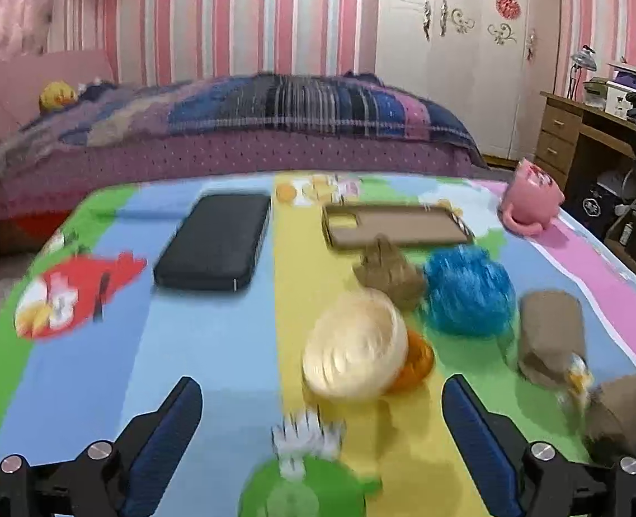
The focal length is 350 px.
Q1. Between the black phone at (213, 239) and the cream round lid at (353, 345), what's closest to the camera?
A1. the cream round lid

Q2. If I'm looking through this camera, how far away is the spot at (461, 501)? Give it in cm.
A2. 13 cm

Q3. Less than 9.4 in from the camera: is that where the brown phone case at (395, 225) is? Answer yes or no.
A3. no

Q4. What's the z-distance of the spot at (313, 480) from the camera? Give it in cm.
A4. 14 cm

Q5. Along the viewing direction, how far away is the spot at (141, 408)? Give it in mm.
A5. 165 mm

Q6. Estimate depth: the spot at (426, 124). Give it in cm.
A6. 104 cm

